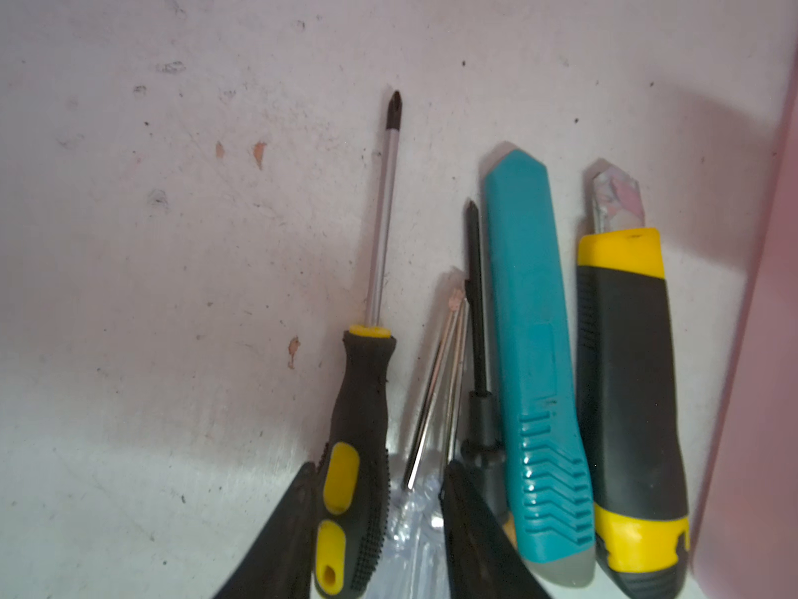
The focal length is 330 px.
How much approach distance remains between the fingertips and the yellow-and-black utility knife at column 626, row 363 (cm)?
3.8
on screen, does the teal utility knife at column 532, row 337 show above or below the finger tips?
above
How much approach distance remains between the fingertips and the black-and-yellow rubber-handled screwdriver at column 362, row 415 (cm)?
2.0
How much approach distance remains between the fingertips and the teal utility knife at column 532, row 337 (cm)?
3.9
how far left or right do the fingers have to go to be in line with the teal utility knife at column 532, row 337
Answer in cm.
5.7 to the right
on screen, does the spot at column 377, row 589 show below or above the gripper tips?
below
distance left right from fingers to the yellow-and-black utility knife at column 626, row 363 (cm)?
9.4 to the right
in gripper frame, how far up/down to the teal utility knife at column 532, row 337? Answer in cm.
2.1 up
